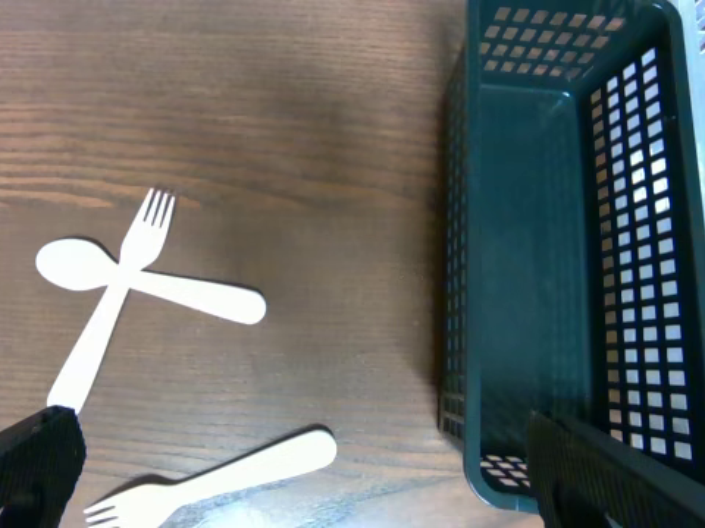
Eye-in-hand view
Operator: How far are the pincers' tips from the teal basket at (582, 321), in centimetres?
Robot: 30.4 cm
Operator: How far are the pincers' tips from the white spoon at (77, 266), in centimetres?
Robot: 27.6 cm
Operator: How far are the pincers' tips from the fork at (141, 247), in centimetres?
Robot: 26.2 cm
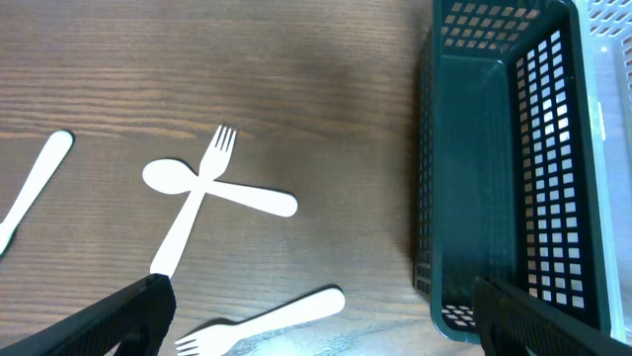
Operator: How far are the pincers' tips from the white spoon at (170, 177), in centimetres?
Robot: 27.6 cm
Operator: How far are the pincers' tips from the fork at (215, 158), in centimetres?
Robot: 26.3 cm
Operator: How far are the pincers' tips from the teal basket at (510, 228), in centimetres?
Robot: 30.1 cm
